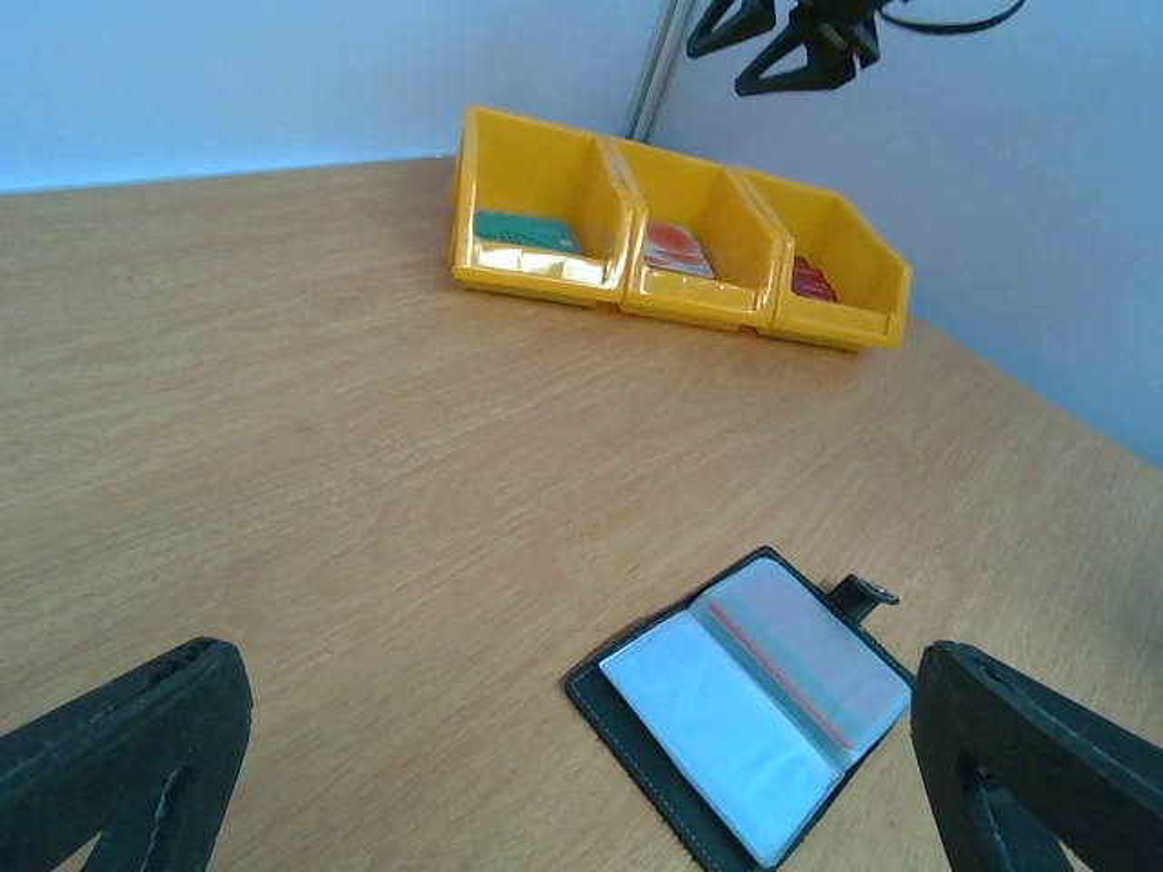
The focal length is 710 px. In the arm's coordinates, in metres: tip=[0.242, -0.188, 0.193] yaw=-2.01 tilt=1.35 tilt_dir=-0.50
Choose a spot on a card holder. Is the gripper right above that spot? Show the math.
Card holder: at (713, 843)
Going straight down, the gripper lands: below the picture
Offset right in the picture ≈ 0.102 m
Offset up in the picture ≈ 0.057 m
Picture right, in the arm's axes = (cos(yaw), sin(yaw)) = (cos(-2.01), sin(-2.01)) = (-0.425, -0.905)
Picture up, in the arm's axes = (-sin(yaw), cos(yaw)) = (0.905, -0.425)
Move = offset right · picture right + offset up · picture up = 0.102 · (-0.425, -0.905) + 0.057 · (0.905, -0.425) = (0.008, -0.117) m
Goal = tip + move = (0.242, -0.188) + (0.008, -0.117) = (0.250, -0.305) m
Distance to move = √(0.008² + (-0.117)²) = 0.117 m
Lined up (within 0.02 m)? 0.117 ≥ 0.02, so no
